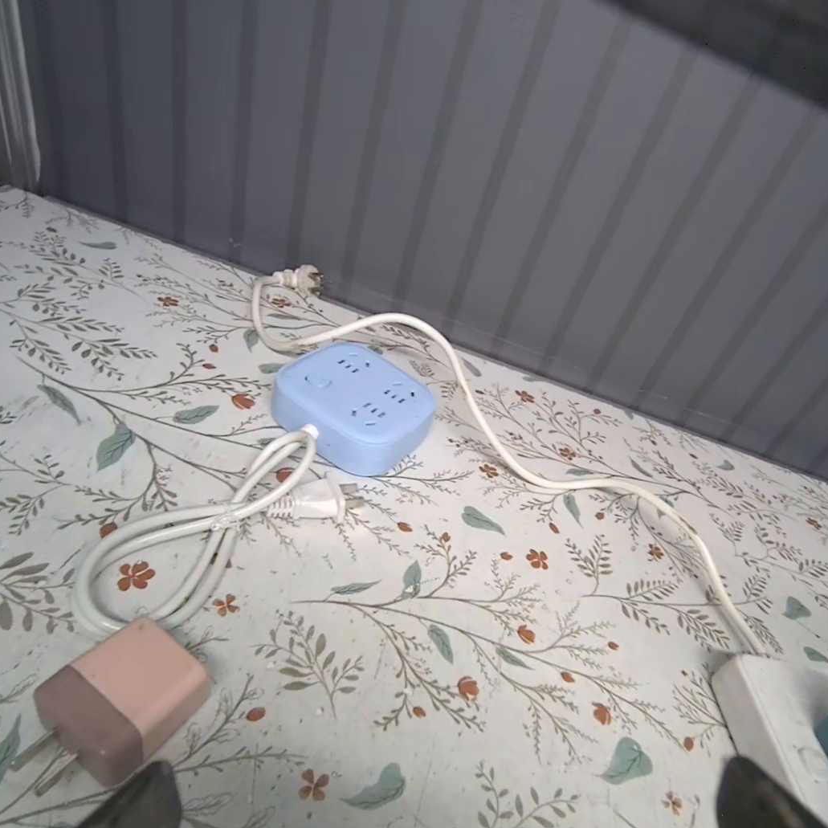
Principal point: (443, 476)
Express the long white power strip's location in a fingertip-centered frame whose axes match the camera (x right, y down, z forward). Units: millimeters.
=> [185, 62, 209]
